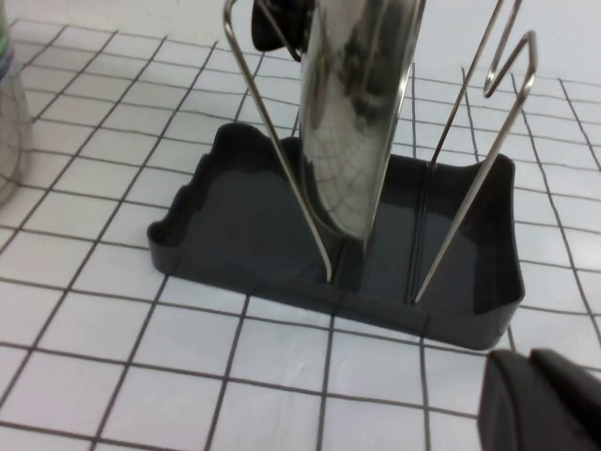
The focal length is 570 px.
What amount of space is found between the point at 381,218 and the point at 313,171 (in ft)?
0.461

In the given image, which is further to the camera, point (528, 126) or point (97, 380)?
point (528, 126)

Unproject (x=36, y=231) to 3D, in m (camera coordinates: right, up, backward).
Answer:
(-0.165, 0.003, -0.360)

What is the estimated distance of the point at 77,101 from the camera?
47.6 centimetres

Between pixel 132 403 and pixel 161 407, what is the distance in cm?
1.4

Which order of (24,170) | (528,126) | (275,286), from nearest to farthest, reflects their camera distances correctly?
(275,286), (24,170), (528,126)

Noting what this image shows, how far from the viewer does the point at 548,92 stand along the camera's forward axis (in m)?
0.560

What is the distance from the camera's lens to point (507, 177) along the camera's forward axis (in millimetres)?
400

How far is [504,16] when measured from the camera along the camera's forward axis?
21.62 inches

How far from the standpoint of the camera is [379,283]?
35.1cm

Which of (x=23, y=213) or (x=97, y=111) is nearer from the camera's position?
(x=23, y=213)

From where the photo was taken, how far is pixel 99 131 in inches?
17.64

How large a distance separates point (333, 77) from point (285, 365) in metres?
0.154

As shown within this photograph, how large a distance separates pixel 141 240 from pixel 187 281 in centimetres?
4.8

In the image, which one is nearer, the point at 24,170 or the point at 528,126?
the point at 24,170

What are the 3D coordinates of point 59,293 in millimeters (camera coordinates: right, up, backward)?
(-136, -32, -326)

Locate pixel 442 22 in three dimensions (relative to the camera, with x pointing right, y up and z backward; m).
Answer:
(0.137, 0.206, -0.549)

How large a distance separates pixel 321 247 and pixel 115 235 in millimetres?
141

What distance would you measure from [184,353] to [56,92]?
0.967ft

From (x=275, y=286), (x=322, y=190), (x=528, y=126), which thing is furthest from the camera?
(x=528, y=126)

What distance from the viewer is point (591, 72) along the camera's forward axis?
1.909 ft

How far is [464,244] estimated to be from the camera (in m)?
0.383

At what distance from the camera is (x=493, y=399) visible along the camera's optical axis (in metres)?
0.109
